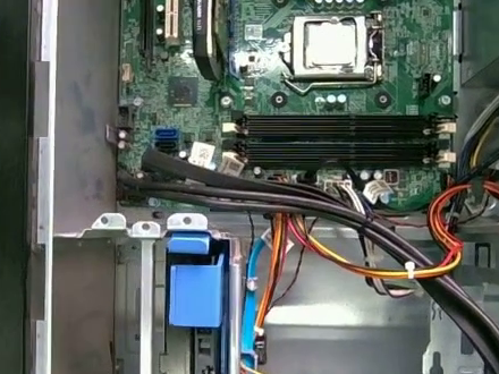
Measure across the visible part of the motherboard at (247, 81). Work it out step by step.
True span ≈ 24.2 cm
Opposite edges: (120, 81), (453, 81)
Apparent span = 453 − 120 = 333 px
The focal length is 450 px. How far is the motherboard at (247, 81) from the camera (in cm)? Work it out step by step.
Depth = focal length × true span ÷ apparent span = 450 × 24.2 ÷ 333 = 32.7 cm
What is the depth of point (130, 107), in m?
0.33
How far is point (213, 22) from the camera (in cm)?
26.2
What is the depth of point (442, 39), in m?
0.32
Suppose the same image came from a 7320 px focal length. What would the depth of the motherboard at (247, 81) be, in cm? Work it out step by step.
Depth = focal length × true span ÷ apparent span = 7320 × 24.2 ÷ 333 = 532.0 cm
